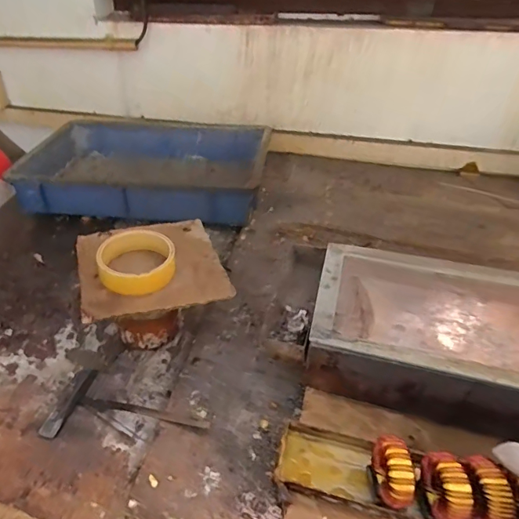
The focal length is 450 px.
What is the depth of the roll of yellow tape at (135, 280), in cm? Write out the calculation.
Opposite edges: (95, 261), (175, 261)
True size: about 9.0 cm
Apparent size = 175 - 95 = 80 px
Depth = focal length * true size / apparent size = 450 * 9.0 / 80 = 50.6 cm
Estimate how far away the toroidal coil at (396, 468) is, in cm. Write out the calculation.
Opposite edges: (385, 435), (401, 510)
True size: about 6.4 cm
Apparent size = sqrt((401 - 385)^2 + (510 - 435)^2) = 77 px
Depth = focal length * true size / apparent size = 450 * 6.4 / 77 = 37.4 cm
